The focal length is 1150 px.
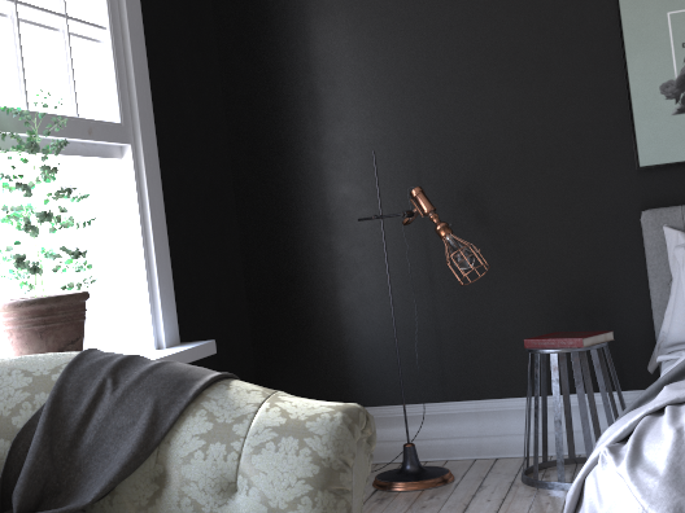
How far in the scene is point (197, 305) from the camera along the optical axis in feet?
20.6

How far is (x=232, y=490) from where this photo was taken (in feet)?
8.95

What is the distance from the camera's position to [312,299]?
272 inches

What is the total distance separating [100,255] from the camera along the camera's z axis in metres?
5.57

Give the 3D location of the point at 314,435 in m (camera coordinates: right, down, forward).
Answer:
(-0.07, 0.42, 2.71)

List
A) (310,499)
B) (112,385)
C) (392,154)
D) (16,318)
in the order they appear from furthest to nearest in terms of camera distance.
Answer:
(392,154) → (16,318) → (112,385) → (310,499)

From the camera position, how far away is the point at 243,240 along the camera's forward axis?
701 centimetres

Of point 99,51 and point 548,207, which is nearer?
point 99,51

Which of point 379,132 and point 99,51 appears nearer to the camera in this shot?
point 99,51

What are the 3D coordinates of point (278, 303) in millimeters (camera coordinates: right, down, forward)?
(-390, 286, 6967)

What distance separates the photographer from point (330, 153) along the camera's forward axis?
6.84 m

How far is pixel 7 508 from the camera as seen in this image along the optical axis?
2.71 metres

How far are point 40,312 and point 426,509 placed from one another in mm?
2300

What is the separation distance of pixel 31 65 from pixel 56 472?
237cm

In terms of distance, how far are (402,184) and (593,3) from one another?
1442 mm

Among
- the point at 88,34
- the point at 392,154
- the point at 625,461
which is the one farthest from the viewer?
the point at 392,154

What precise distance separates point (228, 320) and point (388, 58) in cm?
179

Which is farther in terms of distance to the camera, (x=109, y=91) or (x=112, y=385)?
(x=109, y=91)

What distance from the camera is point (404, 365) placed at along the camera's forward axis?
6.79m

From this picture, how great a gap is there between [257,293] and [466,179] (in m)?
1.43

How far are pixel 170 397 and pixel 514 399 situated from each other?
4.08 m

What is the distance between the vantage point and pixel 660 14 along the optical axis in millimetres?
6284

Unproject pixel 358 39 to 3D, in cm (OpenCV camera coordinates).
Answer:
(9, -128, 676)
